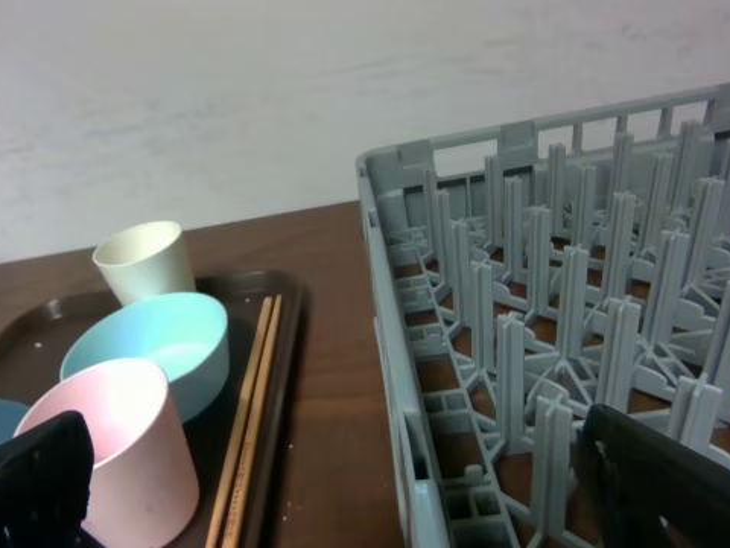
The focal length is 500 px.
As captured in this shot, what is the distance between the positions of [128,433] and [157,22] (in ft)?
1.435

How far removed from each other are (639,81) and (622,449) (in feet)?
1.955

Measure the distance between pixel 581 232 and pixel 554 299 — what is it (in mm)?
68

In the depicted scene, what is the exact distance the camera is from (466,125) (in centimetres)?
57.7

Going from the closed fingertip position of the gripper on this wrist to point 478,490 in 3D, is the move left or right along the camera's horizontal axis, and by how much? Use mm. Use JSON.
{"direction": "right", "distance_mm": 64}

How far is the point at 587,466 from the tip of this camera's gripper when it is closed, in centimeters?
5.0

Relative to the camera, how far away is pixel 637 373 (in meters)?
0.298

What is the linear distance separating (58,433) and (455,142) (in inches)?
16.89

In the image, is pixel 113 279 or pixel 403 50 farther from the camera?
pixel 403 50

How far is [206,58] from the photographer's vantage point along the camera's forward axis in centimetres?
52.3

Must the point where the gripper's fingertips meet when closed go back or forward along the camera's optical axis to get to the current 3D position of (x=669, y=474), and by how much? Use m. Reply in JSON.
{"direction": "back", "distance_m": 0.020}

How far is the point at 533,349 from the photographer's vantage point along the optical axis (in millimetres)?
329

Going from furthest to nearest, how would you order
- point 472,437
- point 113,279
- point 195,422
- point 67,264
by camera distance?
point 67,264 → point 113,279 → point 195,422 → point 472,437

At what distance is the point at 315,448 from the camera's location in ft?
0.980

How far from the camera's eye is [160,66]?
1.721 feet

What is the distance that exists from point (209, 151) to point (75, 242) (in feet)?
0.756

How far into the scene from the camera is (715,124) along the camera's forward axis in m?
0.458

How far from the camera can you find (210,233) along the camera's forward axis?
59.9 centimetres

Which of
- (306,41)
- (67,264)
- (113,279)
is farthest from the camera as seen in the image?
(67,264)

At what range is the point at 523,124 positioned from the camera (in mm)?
451

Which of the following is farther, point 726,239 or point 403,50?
point 403,50

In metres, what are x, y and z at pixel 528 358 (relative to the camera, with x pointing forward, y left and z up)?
(0.316, -0.101, -0.053)

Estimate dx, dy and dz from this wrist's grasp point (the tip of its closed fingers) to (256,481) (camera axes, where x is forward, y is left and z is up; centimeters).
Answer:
(18.2, 5.4, -8.4)

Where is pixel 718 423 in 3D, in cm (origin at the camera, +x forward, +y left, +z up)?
(27.7, -18.8, -8.0)

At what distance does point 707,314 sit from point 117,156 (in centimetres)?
59.5

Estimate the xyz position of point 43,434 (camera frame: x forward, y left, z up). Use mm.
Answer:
(77, 53, -27)

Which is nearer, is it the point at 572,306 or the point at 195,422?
the point at 572,306
